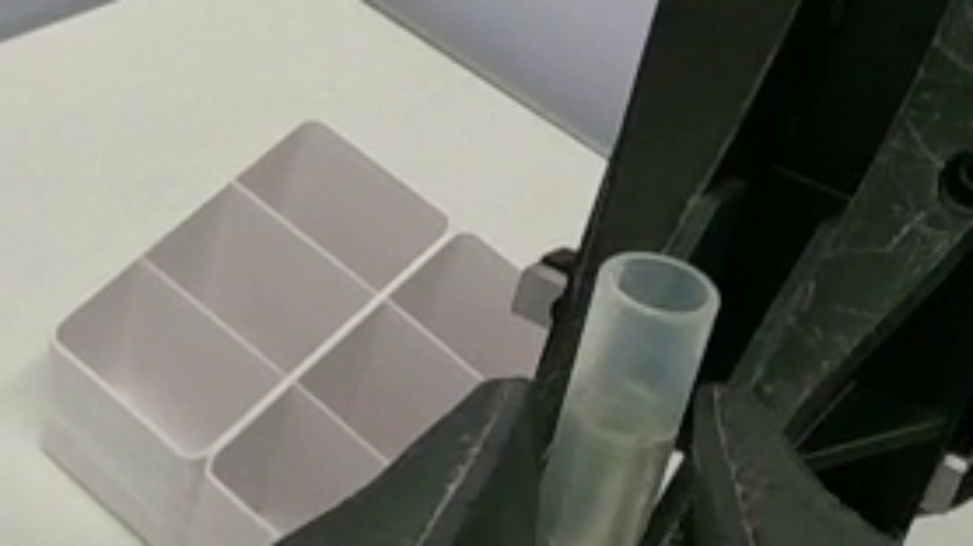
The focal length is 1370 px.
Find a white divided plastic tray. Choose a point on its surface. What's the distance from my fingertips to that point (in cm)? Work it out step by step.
Where the fingertips would meet: at (615, 408), depth ≈ 14.9 cm
White divided plastic tray: at (309, 320), depth ≈ 64.1 cm
Forward = object depth − fingertip depth = 64.1 − 14.9 = 49.2 cm
Right of the fingertips ≈ -16.2 cm
Down from the fingertips ≈ 1.5 cm
Total distance = √(forward² + right² + down²) = √(49.2² + (-16.2)² + 1.5²) = 51.8 cm
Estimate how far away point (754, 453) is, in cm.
11.8
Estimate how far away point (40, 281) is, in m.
0.69
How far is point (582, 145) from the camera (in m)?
0.97
